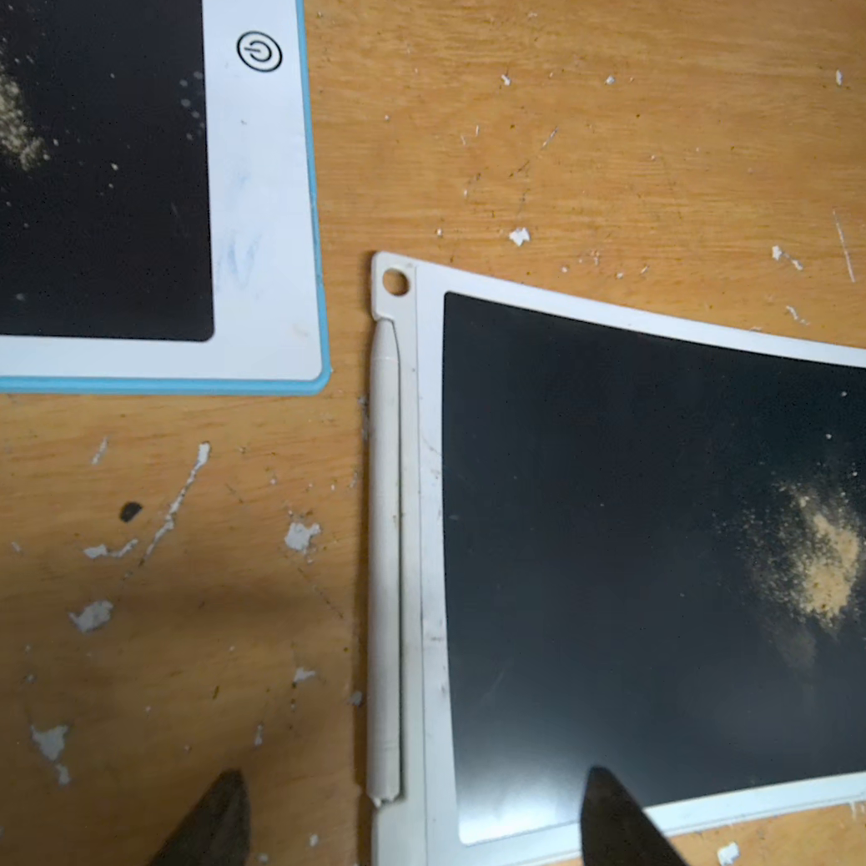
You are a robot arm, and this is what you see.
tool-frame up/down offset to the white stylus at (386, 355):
up: 4.5 centimeters
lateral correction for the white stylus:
left: 0.4 centimeters
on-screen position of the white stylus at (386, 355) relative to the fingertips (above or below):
above
